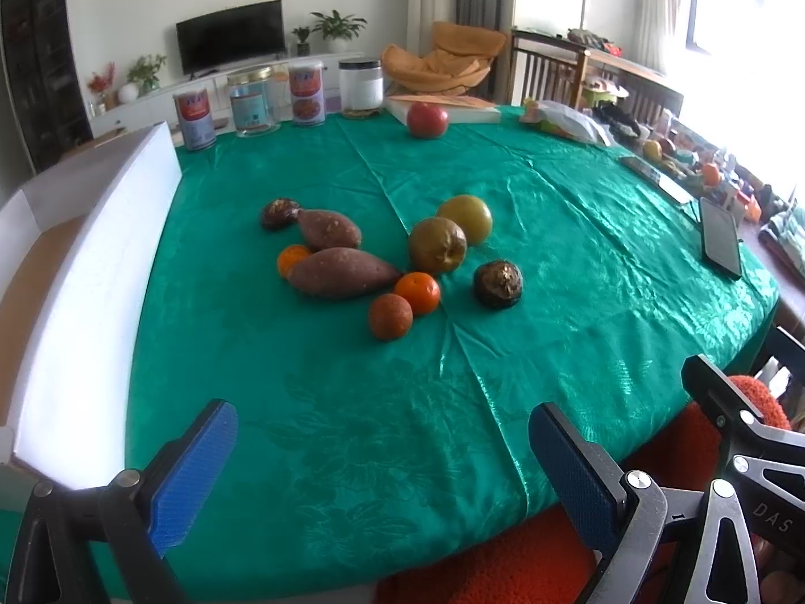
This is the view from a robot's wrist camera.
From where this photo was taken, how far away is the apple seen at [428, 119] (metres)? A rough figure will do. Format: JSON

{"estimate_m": 0.49}

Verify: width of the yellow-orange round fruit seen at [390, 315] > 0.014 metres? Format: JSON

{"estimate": true}

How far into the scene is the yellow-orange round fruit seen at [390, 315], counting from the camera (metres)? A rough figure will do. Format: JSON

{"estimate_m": 0.23}

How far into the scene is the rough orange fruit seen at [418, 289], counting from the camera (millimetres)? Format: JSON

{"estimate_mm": 251}

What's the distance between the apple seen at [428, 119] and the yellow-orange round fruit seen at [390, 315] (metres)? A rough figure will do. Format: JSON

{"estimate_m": 0.39}

